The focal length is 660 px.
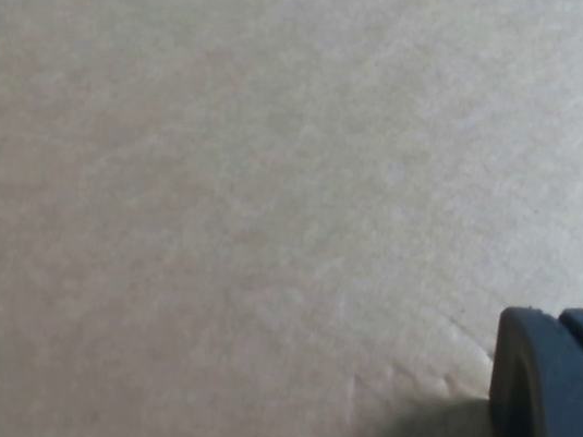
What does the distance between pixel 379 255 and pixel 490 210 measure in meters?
0.039

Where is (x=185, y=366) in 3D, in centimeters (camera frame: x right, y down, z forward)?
(-2.4, 3.4, 14.9)

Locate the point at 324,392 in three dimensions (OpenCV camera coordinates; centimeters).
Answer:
(0.7, 4.0, 15.0)

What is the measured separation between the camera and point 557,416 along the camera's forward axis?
80 millimetres

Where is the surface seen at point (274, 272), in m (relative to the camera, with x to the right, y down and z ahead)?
(-0.004, 0.014, 0.168)

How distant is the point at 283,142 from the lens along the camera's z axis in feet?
0.647

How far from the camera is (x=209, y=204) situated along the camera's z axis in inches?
7.05

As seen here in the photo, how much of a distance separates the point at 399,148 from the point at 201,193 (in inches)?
2.49

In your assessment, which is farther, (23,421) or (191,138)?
(191,138)

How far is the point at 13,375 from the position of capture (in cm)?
14.3

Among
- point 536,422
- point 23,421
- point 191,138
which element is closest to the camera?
point 536,422

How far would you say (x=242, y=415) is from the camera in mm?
144

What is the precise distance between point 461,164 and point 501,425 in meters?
0.106

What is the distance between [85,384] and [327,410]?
0.053m

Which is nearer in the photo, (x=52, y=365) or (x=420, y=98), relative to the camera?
(x=52, y=365)

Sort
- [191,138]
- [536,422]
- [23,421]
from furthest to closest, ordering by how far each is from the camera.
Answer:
[191,138] → [23,421] → [536,422]

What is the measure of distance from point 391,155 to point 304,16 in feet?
0.227

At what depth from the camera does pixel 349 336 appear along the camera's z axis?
16.0 cm

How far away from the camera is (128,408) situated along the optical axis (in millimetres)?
142

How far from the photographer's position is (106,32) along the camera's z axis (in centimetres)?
21.7

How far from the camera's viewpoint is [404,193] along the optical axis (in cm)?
19.1

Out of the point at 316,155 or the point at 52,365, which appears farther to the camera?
the point at 316,155

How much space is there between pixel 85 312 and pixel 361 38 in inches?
5.39
